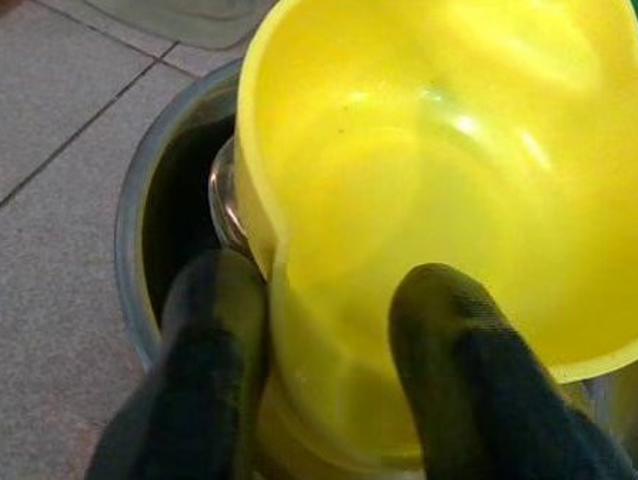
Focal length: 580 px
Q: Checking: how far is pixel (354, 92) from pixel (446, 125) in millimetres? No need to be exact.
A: The segment joining pixel (354, 92) and pixel (446, 125) has a length of 29 mm.
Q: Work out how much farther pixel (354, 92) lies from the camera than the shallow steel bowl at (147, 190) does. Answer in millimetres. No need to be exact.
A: Along the depth axis, pixel (354, 92) lies beyond the shallow steel bowl at (147, 190) by 22 mm.
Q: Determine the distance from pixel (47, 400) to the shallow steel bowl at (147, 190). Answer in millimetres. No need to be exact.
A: Between pixel (47, 400) and the shallow steel bowl at (147, 190), the distance is 54 mm.
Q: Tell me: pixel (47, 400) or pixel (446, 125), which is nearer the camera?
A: Pixel (47, 400) and pixel (446, 125) differ in depth, and the closer of them is pixel (47, 400).
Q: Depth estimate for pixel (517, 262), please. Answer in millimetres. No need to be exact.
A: The depth of pixel (517, 262) is 156 mm.
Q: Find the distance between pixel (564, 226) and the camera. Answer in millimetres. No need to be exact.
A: The depth of pixel (564, 226) is 158 mm.
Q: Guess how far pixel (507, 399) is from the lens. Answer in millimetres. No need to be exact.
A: Pixel (507, 399) appears at a camera distance of 63 mm.
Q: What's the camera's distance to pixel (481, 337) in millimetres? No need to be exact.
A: The depth of pixel (481, 337) is 73 mm.
